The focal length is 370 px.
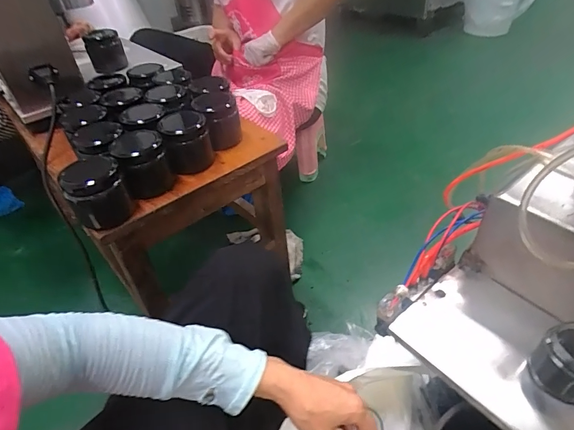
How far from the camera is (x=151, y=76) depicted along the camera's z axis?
62.1 cm

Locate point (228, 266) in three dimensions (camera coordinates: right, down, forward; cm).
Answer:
(-6.9, 6.1, 43.3)

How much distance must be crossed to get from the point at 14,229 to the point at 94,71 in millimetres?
630

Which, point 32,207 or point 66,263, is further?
point 32,207

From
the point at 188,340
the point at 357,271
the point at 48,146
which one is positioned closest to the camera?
the point at 188,340

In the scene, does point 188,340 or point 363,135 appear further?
point 363,135

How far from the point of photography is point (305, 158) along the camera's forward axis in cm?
117.3

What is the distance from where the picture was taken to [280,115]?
3.000ft

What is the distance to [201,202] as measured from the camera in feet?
1.693

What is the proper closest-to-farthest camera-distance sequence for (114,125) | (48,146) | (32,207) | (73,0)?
(114,125) → (48,146) → (73,0) → (32,207)

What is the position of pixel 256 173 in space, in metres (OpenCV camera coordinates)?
(-0.047, -0.064, 0.565)

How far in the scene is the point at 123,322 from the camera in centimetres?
33.5

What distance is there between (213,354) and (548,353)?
37.2 cm

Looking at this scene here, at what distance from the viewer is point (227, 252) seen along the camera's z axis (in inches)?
17.70

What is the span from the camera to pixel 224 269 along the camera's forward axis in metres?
0.435

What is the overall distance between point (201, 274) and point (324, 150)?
97.9cm

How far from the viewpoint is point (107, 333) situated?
320 mm

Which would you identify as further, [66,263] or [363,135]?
[363,135]

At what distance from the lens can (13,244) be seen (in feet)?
3.438

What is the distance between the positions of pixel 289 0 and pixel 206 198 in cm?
69.1

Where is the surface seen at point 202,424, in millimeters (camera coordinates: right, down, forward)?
(-98, 245, 425)

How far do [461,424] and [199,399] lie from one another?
500mm

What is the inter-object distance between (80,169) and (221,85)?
251 mm
